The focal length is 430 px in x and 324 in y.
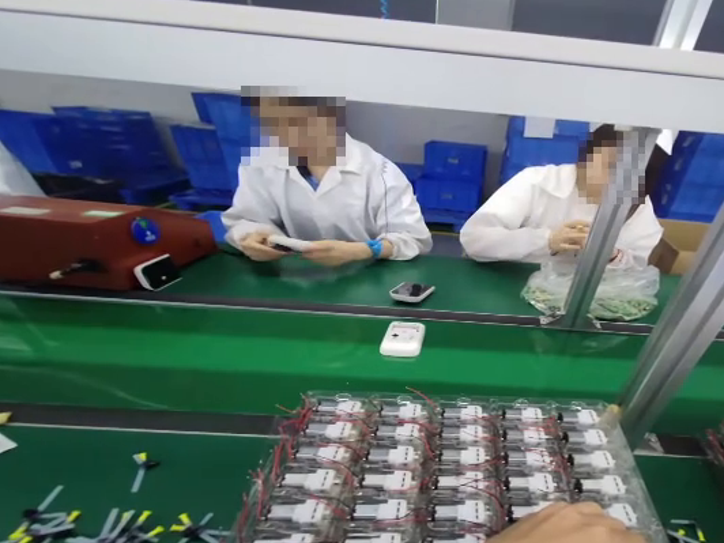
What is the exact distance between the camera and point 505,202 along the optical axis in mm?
996

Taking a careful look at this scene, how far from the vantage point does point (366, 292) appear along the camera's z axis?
1063 mm

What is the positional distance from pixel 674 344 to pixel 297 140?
90.9 centimetres

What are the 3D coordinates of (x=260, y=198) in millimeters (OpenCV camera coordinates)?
(-218, -214, 1175)

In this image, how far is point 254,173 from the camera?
3.766 feet

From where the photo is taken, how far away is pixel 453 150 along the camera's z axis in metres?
3.747

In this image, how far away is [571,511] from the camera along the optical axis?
0.213 metres

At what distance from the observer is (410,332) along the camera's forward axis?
27.80 inches

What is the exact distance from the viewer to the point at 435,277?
1063 mm

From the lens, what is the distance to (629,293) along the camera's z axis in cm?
74.9

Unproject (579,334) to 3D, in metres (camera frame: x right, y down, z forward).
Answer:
(0.407, 0.151, 0.740)

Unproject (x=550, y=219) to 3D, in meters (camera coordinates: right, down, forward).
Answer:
(0.446, -0.175, 1.003)

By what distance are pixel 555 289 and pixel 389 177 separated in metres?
0.523

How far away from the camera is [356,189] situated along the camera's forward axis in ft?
3.650
